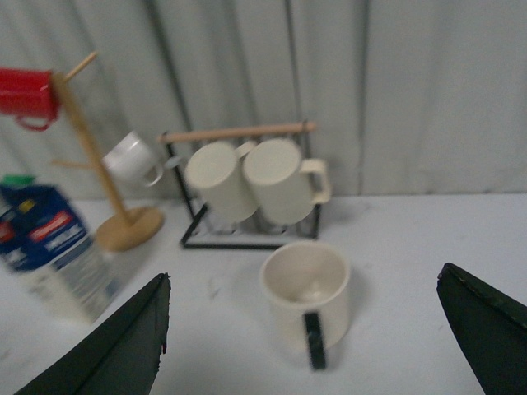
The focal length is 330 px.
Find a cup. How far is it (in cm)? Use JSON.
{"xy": [277, 173], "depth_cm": 39.8}
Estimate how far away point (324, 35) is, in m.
0.429
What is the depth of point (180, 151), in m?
0.537
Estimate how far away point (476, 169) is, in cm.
51.0
